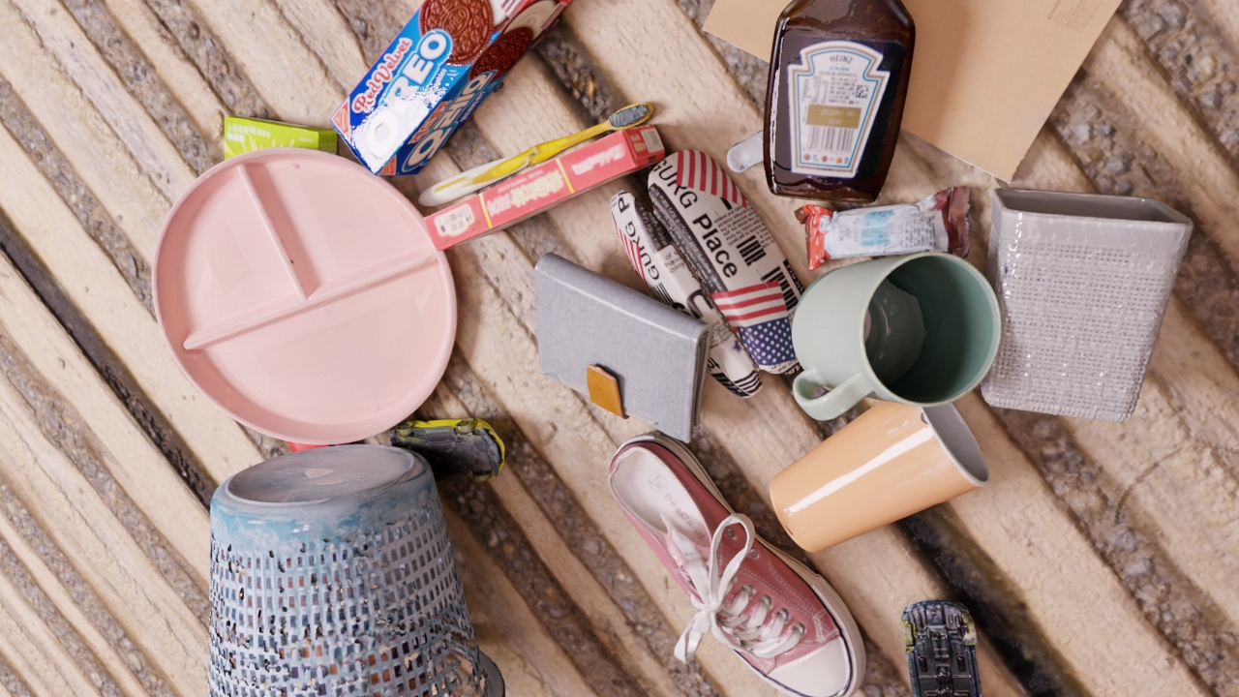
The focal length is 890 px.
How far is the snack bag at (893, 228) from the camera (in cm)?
55.5
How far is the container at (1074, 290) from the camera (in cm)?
50.6
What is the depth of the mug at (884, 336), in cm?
51.7
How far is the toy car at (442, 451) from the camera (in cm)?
69.0
